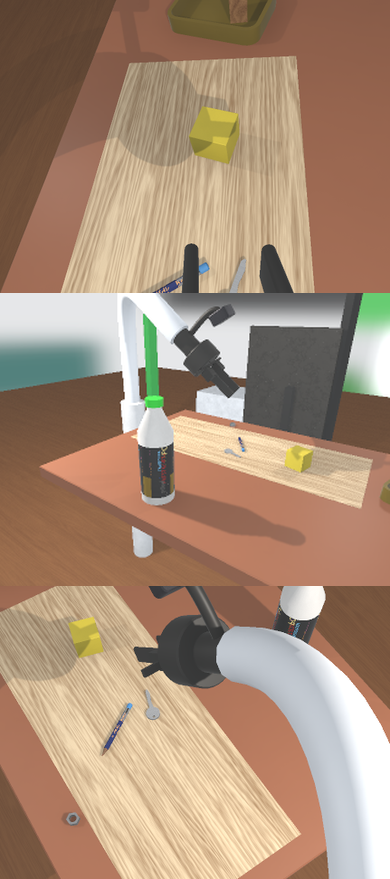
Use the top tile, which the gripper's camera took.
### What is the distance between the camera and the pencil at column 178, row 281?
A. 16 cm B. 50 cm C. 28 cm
C. 28 cm

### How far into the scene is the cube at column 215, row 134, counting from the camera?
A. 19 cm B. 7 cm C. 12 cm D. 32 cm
D. 32 cm

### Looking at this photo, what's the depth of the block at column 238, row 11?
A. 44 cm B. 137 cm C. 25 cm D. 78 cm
A. 44 cm

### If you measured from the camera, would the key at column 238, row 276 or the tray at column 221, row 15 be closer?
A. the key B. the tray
A. the key

